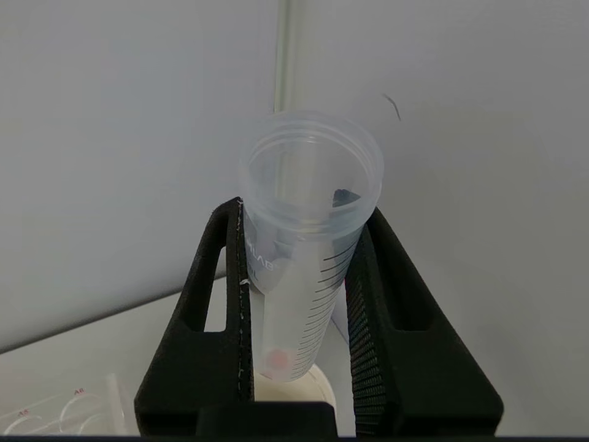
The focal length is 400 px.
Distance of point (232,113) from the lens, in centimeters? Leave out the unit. 32.1
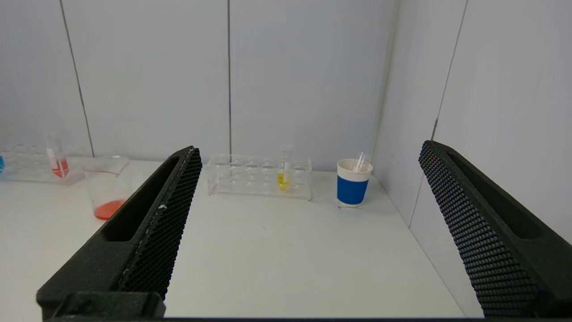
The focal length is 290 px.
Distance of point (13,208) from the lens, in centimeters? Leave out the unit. 56.9
